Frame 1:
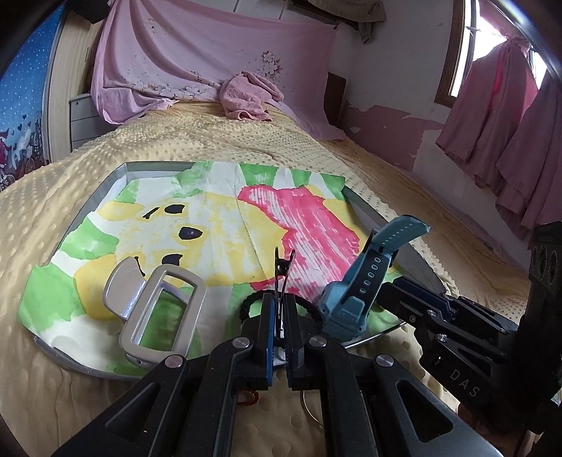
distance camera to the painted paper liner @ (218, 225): 0.216 m
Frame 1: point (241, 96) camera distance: 0.884 m
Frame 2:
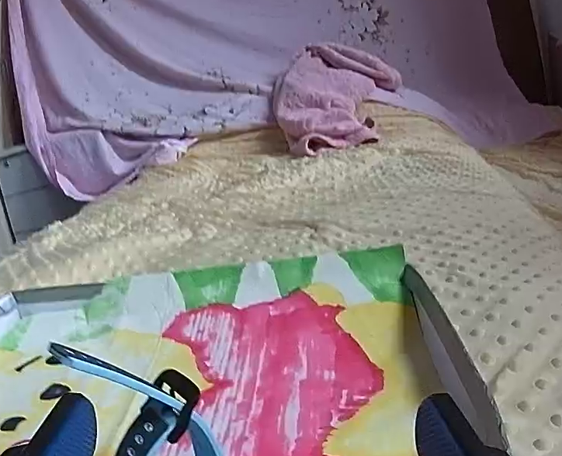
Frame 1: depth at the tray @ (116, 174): 0.196 m
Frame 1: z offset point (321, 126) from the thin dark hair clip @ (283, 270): 1.145 m
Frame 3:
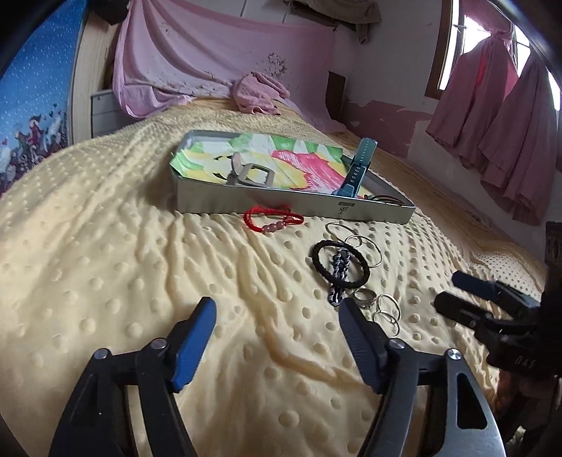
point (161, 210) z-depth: 0.180 m
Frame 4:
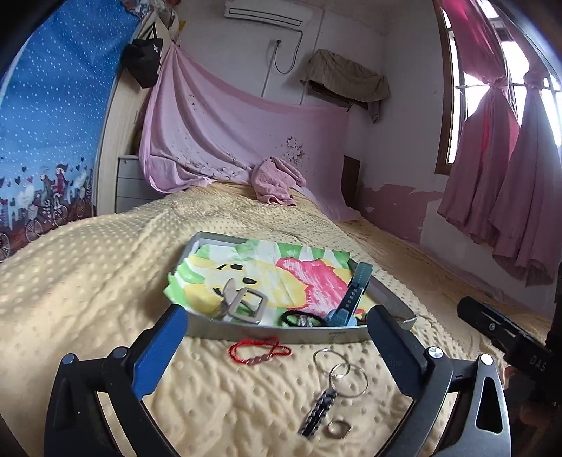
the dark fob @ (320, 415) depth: 0.144 m
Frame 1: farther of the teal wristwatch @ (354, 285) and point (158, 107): point (158, 107)
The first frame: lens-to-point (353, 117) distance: 1.402 m
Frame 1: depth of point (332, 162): 0.566 m
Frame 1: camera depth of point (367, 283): 0.132 m
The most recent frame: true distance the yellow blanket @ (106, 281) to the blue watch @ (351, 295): 0.310 m
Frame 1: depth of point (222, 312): 0.139 m
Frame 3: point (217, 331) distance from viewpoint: 0.118 m
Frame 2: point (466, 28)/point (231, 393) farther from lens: point (466, 28)
